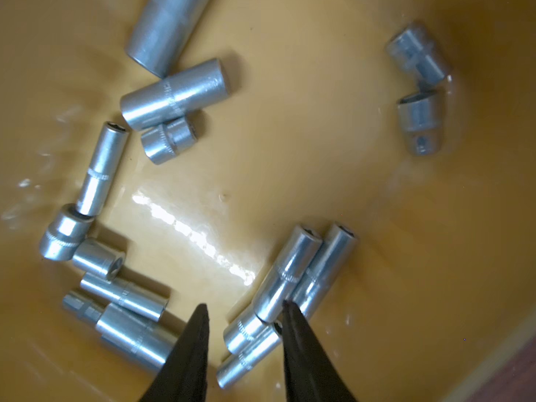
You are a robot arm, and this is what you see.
### If a marble started at the slim socket seen at [113, 134] and rolled straight toward the right edge of the photo, would it cross the photo's centre line?
yes

### Suppose a hand passes sideways just in front of the lens, blocking the slim socket seen at [113, 134] earlier than the smooth silver socket seen at [196, 87]. From which side, right or left, did it enter?
left

